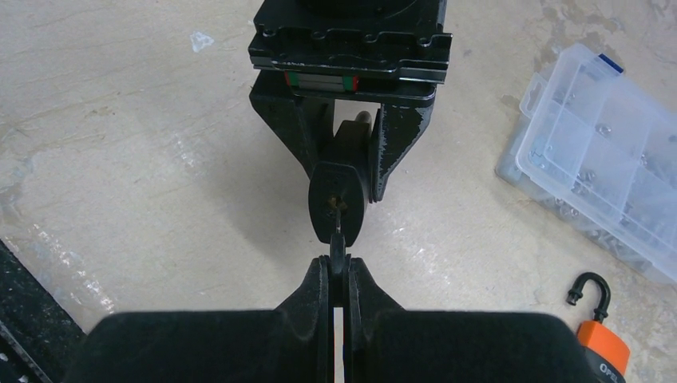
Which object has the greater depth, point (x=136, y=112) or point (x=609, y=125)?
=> point (x=609, y=125)
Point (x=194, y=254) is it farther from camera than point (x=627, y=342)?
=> No
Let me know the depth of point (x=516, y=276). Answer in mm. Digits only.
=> 292
